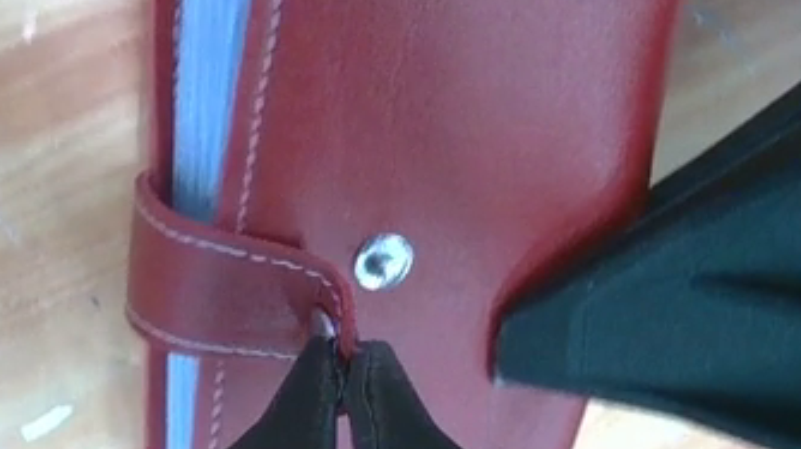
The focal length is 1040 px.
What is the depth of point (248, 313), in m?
0.15
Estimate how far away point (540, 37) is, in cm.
14.2
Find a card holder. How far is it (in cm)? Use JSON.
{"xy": [411, 58], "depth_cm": 14.1}
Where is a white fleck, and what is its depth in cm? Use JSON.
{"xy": [51, 418], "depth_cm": 17.6}
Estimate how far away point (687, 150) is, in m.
0.21
